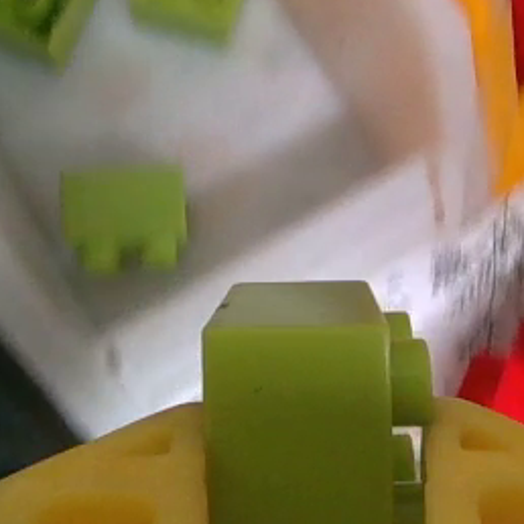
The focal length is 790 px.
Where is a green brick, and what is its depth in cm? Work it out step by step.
Location: (293, 419)
Edge pixels: (208, 460), (397, 460)
Size in pixels = 397 − 208 = 189 px
Actual size ≈ 1.9 cm
Depth = focal length × actual size ÷ size in pixels = 790 × 1.9 ÷ 189 = 7.9 cm
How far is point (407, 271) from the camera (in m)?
0.243
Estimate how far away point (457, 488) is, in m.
0.070
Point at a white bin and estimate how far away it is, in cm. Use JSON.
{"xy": [323, 51], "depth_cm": 25.0}
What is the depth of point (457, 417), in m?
0.085
